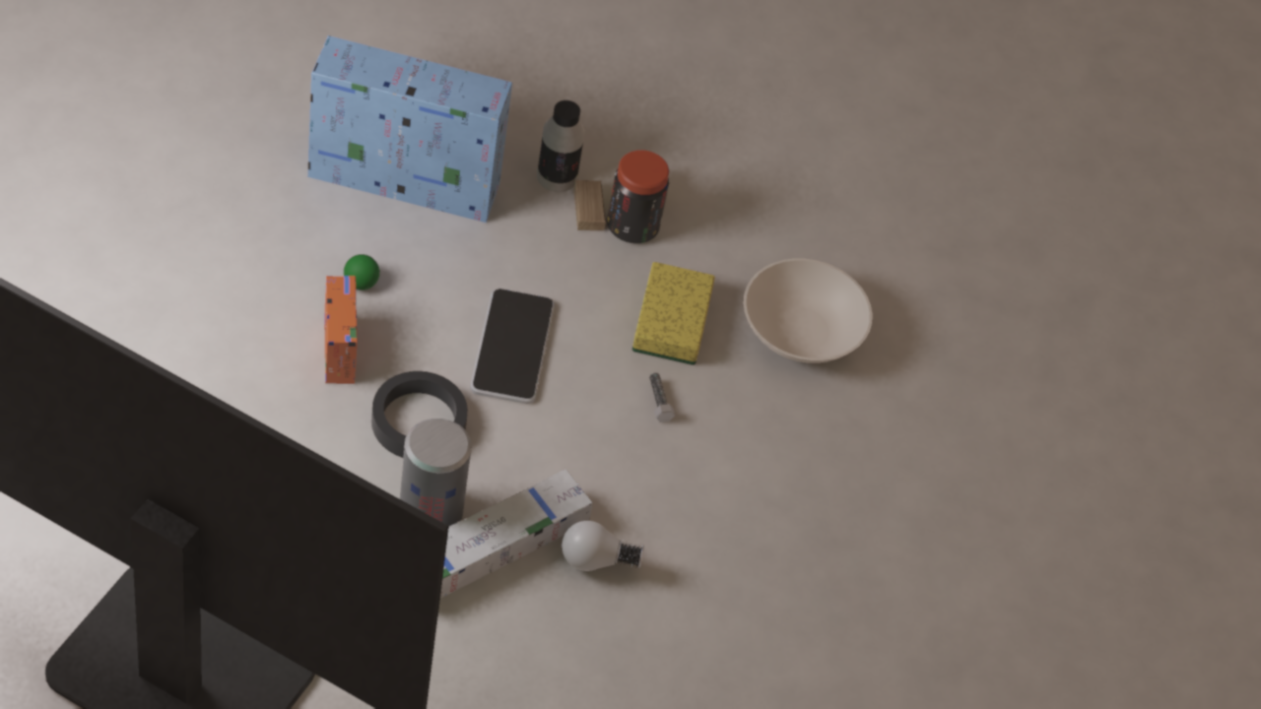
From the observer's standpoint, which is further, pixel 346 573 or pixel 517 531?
pixel 517 531

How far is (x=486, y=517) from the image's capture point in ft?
8.327

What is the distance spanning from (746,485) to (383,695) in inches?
21.98

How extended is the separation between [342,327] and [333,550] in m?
0.547

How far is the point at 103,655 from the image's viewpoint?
241.8 centimetres

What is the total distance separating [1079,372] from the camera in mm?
2802

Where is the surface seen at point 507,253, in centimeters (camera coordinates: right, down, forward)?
(-13.7, -11.3, 280.4)

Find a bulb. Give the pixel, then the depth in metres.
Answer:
[597,547], 2.524 metres

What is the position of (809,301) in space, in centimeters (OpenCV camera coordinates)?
(20.0, -5.9, 280.9)

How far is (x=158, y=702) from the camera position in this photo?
2.394 meters

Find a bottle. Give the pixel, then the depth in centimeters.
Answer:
[561, 148], 281.1 centimeters

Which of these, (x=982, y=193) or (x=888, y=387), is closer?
(x=888, y=387)

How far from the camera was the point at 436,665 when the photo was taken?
8.101 ft

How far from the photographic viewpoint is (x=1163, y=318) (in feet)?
9.405

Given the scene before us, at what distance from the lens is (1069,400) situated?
277.6cm

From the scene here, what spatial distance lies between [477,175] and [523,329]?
18.2 cm

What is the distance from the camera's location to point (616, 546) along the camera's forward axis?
253.5 centimetres

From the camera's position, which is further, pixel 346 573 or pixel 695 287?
pixel 695 287

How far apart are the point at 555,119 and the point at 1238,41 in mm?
937
